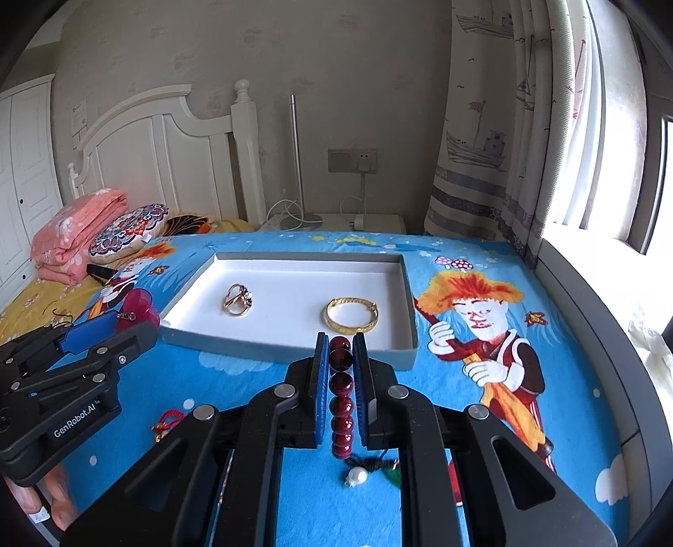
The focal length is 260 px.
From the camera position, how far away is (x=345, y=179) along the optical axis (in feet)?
3.007

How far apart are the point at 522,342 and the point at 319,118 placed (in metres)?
0.897

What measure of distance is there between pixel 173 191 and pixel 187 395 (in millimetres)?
1096

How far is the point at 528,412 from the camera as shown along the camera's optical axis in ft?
0.566

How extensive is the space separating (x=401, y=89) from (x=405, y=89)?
0.015 meters

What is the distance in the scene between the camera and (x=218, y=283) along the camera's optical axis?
363 mm

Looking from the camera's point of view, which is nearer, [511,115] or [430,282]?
[430,282]

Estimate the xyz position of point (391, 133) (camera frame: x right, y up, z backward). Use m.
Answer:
(0.188, 0.509, -0.799)

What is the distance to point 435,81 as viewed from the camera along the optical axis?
65.8 cm

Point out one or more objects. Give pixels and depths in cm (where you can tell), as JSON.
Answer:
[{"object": "curtain", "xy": [505, 126], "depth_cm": 44.5}, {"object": "window sill", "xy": [597, 312]}, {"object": "white tray", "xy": [286, 345], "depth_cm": 22.8}, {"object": "gold bangle", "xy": [351, 316]}, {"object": "dark red bead bracelet", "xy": [342, 385]}]

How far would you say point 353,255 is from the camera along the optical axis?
36.3 cm

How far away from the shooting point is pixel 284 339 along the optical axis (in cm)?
27.3

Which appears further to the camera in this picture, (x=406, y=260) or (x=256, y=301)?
(x=406, y=260)

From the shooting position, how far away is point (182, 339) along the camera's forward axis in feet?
0.825

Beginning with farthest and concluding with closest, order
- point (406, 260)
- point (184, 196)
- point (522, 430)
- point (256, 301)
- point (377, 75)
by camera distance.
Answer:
1. point (184, 196)
2. point (377, 75)
3. point (406, 260)
4. point (256, 301)
5. point (522, 430)

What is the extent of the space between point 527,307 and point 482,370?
14.8cm

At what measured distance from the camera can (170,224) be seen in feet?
2.876

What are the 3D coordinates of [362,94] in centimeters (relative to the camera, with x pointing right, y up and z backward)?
(8.6, 63.7, -73.1)
